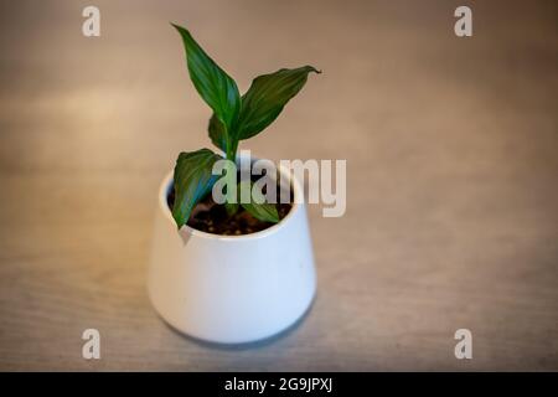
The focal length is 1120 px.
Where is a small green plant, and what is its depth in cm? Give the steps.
Location: (227, 125)
Edges: (182, 225), (259, 76)
Apparent size = sqrt((259 - 182)^2 + (225 - 76)^2) = 168 px
True size ≈ 11.2 cm
Distance from the camera = focal length * true size / apparent size = 1120 * 11.2 / 168 = 74.7 cm
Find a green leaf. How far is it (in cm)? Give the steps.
Location: (211, 81)
Edges: (172, 24), (234, 122)
Apparent size = sqrt((234 - 172)^2 + (122 - 24)^2) = 116 px
True size ≈ 7.7 cm
Distance from the camera = focal length * true size / apparent size = 1120 * 7.7 / 116 = 74.3 cm
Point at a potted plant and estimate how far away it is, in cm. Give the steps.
Location: (230, 236)
Edges: (192, 37), (230, 343)
Apparent size = sqrt((230 - 192)^2 + (343 - 37)^2) = 308 px
True size ≈ 21.3 cm
Distance from the camera = focal length * true size / apparent size = 1120 * 21.3 / 308 = 77.5 cm
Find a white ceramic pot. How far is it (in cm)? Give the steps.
Location: (232, 276)
Edges: (148, 277), (315, 276)
Apparent size = sqrt((315 - 148)^2 + (277 - 276)^2) = 167 px
True size ≈ 11.7 cm
Distance from the camera = focal length * true size / apparent size = 1120 * 11.7 / 167 = 78.5 cm
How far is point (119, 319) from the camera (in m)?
0.84
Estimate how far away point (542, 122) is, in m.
1.03
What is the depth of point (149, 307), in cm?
85.2
